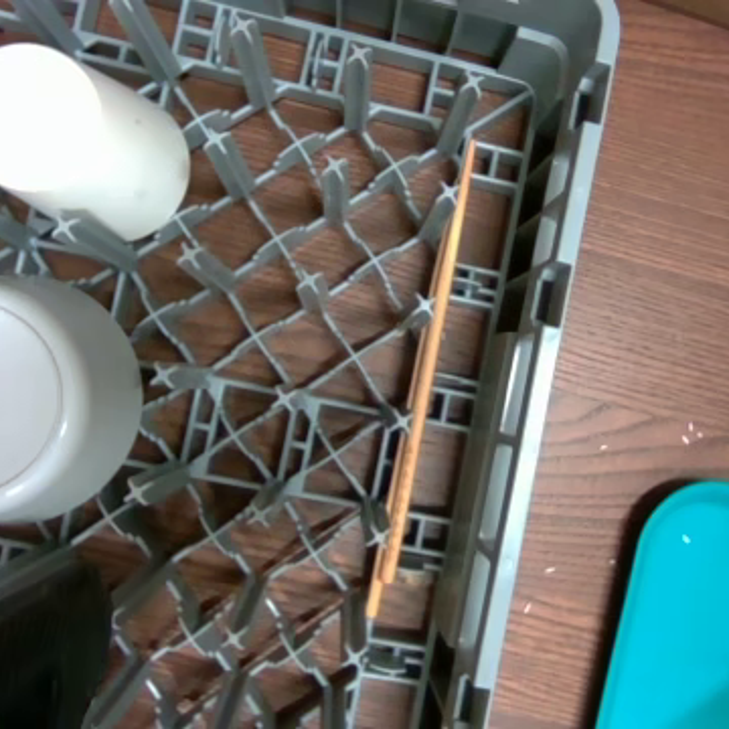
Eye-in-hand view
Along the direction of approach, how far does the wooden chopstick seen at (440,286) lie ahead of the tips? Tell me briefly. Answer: About 9.7 inches along the axis.
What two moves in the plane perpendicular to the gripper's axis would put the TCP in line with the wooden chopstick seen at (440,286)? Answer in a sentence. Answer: It's 0.3 inches to the right and 1.5 inches down.
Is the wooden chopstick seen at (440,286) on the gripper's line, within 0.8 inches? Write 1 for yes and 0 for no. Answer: 0
